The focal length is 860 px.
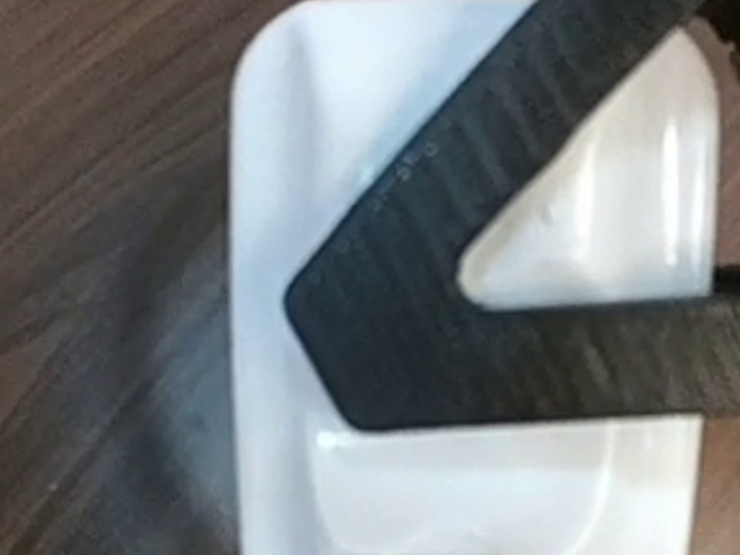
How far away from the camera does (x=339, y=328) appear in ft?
0.235

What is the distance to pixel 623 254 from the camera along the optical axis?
0.072m

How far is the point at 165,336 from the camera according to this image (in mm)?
198

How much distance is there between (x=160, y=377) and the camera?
0.194 meters

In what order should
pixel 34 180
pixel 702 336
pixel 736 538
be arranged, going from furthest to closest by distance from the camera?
pixel 34 180 > pixel 736 538 > pixel 702 336

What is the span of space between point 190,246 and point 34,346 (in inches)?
1.75

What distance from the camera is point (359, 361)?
7.2 centimetres

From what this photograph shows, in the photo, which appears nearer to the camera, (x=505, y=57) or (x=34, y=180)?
(x=505, y=57)

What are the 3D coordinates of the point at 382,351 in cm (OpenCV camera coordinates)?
(0.1, 0.6, 7.1)

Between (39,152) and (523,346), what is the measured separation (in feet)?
0.592

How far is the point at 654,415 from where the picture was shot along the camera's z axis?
0.066 meters

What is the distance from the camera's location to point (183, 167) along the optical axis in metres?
0.214

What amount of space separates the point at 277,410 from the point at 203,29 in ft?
0.569

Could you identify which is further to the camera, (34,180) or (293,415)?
(34,180)

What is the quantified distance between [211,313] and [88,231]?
39 mm

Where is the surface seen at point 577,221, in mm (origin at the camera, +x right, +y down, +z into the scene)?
(17, -5, 71)

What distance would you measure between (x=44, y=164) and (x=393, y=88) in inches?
6.30

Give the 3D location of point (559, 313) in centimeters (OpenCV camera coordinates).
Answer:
(1.5, 0.3, 6.7)

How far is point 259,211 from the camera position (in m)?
0.082

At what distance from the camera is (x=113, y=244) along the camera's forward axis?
20.6cm

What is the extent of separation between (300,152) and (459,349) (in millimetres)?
25

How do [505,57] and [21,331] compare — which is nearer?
[505,57]

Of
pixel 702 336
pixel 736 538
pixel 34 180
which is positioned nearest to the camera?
pixel 702 336
